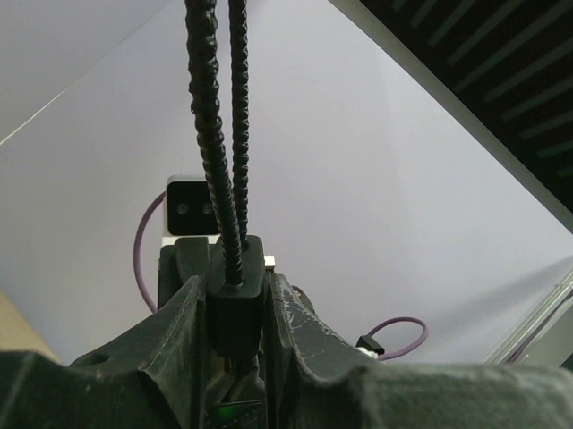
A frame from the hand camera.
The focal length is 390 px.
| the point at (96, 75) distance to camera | 31.6 inches. |
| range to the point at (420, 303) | 31.2 inches. |
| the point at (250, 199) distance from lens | 31.1 inches. |
